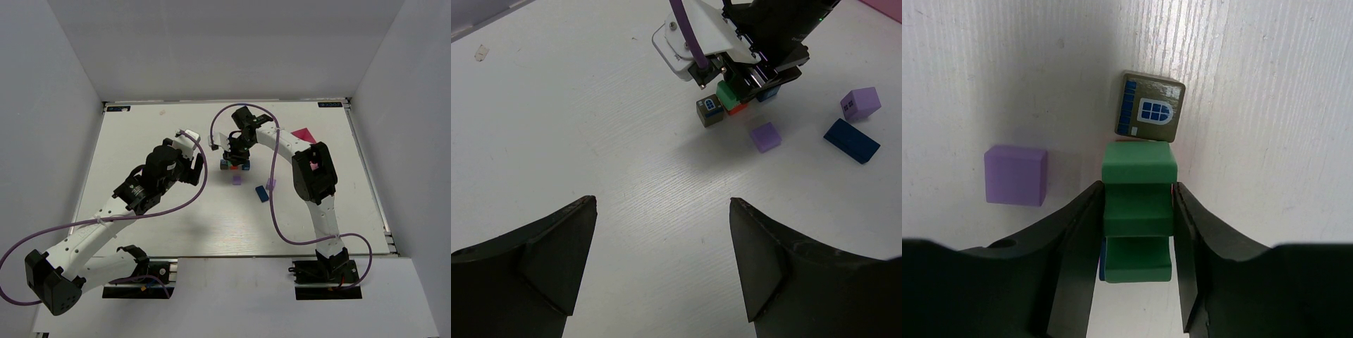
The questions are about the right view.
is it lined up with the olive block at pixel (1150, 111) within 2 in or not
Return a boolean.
true
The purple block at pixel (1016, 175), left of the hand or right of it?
left
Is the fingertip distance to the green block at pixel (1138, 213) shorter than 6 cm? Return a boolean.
true
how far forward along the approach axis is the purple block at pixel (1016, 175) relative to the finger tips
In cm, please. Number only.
1.3
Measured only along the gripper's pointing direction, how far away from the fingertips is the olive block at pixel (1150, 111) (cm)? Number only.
2.5
